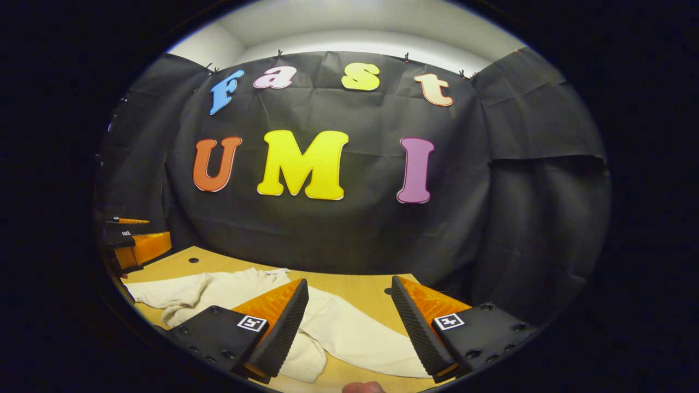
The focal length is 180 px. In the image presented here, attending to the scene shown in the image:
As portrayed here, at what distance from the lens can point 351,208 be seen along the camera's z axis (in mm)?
672

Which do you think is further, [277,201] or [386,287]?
[277,201]

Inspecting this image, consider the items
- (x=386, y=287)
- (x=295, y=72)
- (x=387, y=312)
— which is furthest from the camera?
(x=295, y=72)

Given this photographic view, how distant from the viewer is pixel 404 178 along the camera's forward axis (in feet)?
2.234

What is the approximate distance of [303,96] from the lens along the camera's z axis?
0.659 m

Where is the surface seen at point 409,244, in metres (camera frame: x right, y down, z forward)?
(0.250, 0.207, 0.696)

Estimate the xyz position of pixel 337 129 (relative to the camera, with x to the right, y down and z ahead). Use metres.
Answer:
(-0.057, -0.338, 0.670)

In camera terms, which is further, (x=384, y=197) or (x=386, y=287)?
(x=384, y=197)

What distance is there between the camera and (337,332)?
11.81 inches

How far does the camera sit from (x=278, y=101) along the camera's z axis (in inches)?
25.63

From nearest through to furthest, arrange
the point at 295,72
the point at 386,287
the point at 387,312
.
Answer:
the point at 387,312 < the point at 386,287 < the point at 295,72

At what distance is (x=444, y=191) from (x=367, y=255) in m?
0.453

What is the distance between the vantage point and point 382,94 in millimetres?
680

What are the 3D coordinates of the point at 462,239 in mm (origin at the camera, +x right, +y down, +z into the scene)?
(531, 206, 696)

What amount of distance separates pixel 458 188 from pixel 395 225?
356 millimetres

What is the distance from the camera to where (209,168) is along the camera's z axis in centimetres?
63.4

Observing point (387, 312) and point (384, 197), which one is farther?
point (384, 197)

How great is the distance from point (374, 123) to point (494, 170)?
2.185 feet

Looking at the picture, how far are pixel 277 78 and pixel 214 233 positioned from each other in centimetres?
94.9

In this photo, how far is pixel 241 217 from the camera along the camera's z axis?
2.156 feet

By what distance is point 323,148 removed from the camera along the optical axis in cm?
66.2

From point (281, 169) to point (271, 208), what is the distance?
185mm

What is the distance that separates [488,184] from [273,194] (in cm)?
101.4
